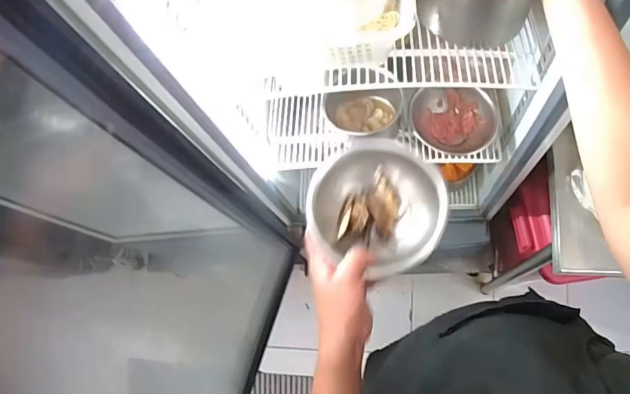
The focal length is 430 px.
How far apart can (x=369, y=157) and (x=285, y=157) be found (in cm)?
35.0

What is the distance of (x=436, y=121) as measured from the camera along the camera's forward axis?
0.754 m

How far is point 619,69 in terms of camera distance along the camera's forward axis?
0.285 m

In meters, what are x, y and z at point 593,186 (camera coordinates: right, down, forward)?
(0.246, -0.020, 0.324)

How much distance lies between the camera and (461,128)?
74.2cm

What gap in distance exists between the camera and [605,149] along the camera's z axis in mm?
306

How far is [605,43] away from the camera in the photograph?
29.0 cm

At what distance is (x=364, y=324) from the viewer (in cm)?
44.9

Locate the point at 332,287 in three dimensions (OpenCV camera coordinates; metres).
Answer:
(0.018, 0.094, 0.434)

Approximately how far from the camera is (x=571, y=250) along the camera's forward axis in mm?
633

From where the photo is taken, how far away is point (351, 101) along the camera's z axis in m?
0.806

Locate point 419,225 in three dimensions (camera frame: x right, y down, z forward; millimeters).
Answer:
(119, 32, 478)

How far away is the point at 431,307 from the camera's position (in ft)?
4.811

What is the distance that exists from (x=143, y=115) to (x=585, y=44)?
16.89 inches
